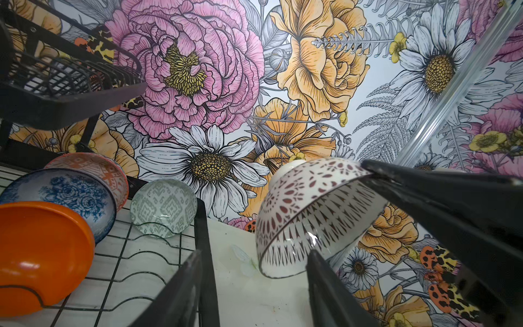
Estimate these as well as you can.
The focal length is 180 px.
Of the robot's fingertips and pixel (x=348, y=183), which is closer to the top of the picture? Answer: Pixel (x=348, y=183) is closer to the top edge than the robot's fingertips.
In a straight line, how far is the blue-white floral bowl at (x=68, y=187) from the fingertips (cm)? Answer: I'd put it at 32.6 centimetres.
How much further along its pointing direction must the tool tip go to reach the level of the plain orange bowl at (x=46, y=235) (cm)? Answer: 7.7 centimetres more.
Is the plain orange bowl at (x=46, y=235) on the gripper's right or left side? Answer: Left, as far as I can tell.
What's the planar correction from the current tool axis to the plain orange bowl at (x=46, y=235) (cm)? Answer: In the tool frame, pointing the fingers straight at the plain orange bowl at (x=46, y=235) calls for a shift of 22.3 centimetres to the left and 6.9 centimetres down.
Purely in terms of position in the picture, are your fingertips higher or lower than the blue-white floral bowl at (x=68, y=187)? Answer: The fingertips are lower in the picture.
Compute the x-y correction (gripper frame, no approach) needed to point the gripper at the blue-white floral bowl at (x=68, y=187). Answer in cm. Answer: It's 27.5 centimetres to the left and 7.0 centimetres down in the gripper's frame.
